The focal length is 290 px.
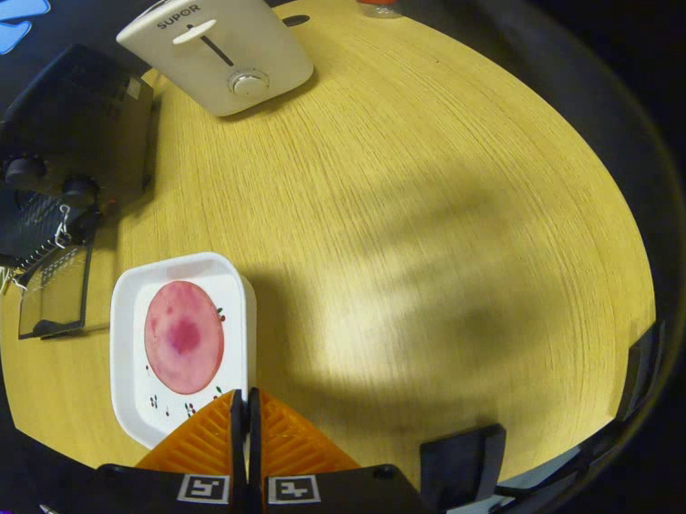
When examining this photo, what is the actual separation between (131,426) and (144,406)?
23 millimetres

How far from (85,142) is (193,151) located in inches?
4.97

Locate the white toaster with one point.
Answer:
[217, 42]

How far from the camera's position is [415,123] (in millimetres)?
220

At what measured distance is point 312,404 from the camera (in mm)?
167

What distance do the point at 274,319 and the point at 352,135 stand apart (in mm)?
180

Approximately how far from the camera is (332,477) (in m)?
0.062

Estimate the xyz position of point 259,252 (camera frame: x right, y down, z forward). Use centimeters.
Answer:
(-6.2, -0.4, 21.1)

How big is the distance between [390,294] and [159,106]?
18.79 inches

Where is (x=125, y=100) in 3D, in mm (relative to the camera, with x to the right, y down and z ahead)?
(-246, -239, 238)

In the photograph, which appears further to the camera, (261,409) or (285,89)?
(285,89)

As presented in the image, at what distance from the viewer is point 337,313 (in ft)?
0.603

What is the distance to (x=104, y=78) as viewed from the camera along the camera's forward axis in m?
0.195

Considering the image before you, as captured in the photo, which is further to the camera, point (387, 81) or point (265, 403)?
point (387, 81)

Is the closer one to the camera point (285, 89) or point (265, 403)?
point (265, 403)

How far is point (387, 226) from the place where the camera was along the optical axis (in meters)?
0.195

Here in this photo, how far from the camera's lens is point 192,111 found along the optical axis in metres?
0.317

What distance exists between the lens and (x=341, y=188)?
21.3 centimetres
